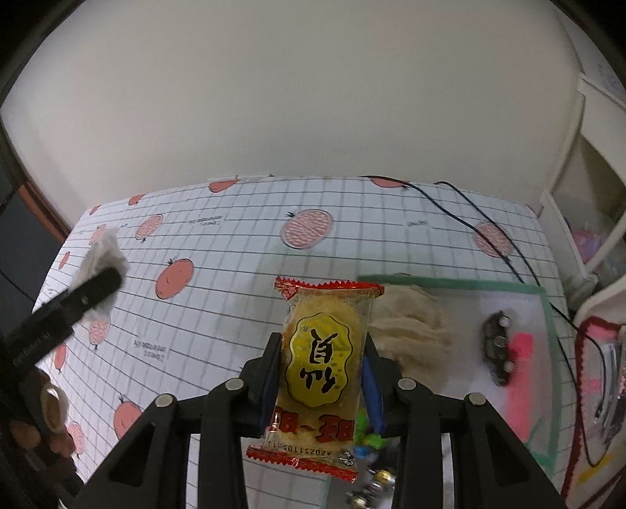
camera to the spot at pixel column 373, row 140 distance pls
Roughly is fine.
13 in
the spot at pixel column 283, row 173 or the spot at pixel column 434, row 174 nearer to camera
the spot at pixel column 434, row 174
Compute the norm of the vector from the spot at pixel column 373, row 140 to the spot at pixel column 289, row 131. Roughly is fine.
5 in
